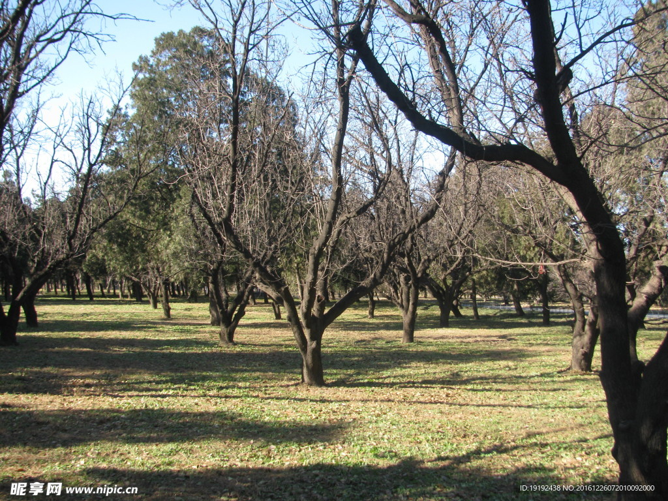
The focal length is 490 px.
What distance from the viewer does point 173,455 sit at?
18.5 ft

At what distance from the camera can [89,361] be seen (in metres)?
12.2

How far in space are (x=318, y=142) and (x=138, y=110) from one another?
58.3 ft

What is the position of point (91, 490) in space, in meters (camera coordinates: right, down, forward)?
(-2.24, 2.22, 4.57)

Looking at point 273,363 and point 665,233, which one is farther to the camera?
point 273,363

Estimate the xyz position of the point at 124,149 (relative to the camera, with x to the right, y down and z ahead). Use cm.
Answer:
(-884, -429, 2086)

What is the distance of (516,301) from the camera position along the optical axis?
35.4 m

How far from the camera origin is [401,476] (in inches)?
208

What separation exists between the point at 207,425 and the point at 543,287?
2501cm

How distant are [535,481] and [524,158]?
11.4ft

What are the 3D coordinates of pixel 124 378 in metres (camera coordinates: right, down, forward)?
(-4.46, 2.72, 10.52)

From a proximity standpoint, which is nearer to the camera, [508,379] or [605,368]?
[605,368]

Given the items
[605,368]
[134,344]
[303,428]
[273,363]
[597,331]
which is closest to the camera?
[605,368]

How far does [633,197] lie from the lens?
29.2 ft

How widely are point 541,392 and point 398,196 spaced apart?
6033 mm

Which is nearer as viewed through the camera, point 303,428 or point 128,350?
point 303,428

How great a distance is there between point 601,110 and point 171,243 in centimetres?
1812

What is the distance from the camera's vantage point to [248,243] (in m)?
11.0

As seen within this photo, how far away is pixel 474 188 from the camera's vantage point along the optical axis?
41.5 feet

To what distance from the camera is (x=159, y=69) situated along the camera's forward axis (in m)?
25.9

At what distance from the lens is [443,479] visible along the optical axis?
17.1ft

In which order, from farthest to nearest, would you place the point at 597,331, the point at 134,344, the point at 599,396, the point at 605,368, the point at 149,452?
the point at 134,344
the point at 597,331
the point at 599,396
the point at 149,452
the point at 605,368

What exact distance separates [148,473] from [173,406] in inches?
125
